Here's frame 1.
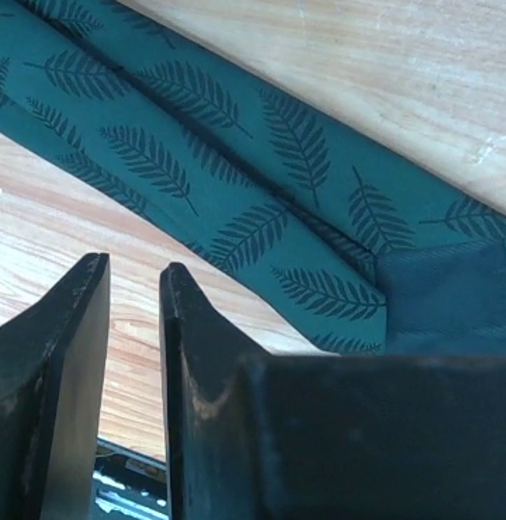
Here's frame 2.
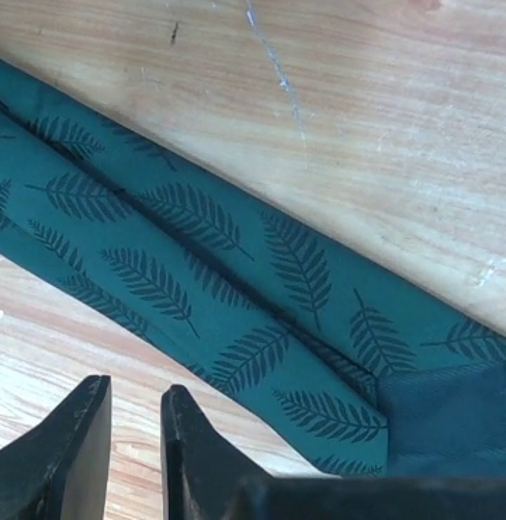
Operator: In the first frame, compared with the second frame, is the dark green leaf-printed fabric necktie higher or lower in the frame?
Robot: higher
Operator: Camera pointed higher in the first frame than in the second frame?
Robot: no
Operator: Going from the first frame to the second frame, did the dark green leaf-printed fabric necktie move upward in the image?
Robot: no
